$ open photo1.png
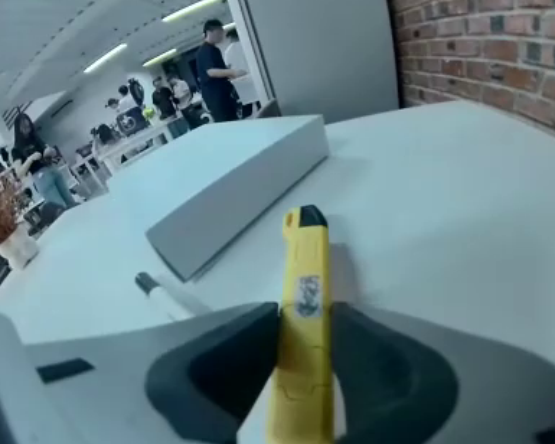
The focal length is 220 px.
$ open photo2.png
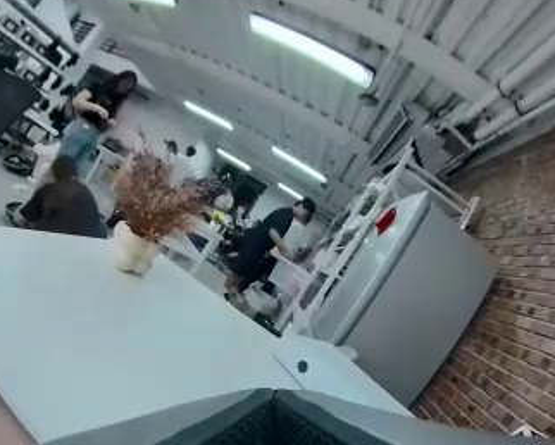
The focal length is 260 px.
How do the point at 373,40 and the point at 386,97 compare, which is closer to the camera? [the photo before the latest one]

point at 373,40

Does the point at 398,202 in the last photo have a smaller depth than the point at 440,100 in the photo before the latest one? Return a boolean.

false

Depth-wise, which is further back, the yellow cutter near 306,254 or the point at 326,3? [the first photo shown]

point at 326,3

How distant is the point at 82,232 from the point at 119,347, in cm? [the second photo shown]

150.0

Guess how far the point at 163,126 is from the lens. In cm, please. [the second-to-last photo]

160.7

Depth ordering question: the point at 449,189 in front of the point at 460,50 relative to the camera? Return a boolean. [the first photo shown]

true

